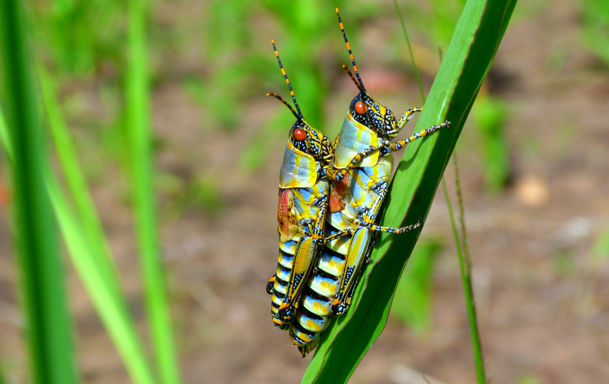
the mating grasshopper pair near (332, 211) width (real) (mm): 22
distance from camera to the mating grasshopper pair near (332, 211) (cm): 9.0
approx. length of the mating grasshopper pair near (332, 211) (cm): 5.3
